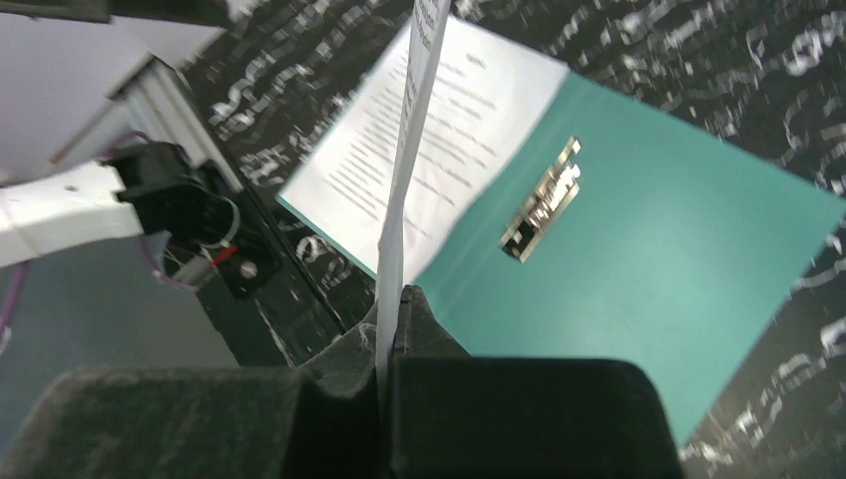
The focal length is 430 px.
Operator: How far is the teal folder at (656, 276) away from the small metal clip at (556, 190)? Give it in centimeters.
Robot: 12.4 centimeters
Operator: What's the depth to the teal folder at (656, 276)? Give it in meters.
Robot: 0.396 meters
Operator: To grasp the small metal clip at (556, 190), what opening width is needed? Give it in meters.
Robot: 0.035 meters
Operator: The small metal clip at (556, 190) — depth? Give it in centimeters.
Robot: 43.9 centimeters
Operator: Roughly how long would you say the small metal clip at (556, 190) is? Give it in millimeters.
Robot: 114 millimeters
